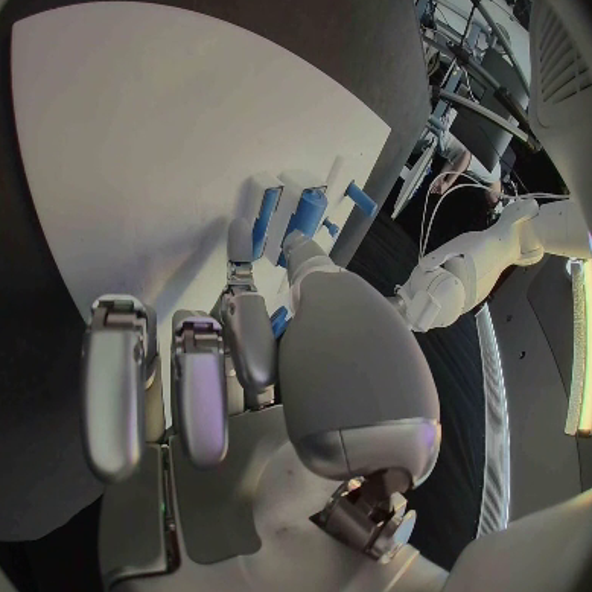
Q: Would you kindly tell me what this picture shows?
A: It shows a close view of a robotic hand reaching toward small blue and white objects on a light-coloured table.
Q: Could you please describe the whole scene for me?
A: A grey and silver robotic hand reaches over a pale tabletop with its fingers near some blue and white objects. A white robotic arm is visible to the right. Behind it is a cluttered area with cables and equipment.
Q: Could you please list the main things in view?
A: Robotic hand, white robotic arm, pale table, blue and white objects, cables
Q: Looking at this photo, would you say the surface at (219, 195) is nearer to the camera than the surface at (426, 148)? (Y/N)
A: Y.
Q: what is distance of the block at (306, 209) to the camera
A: 0.149 m.
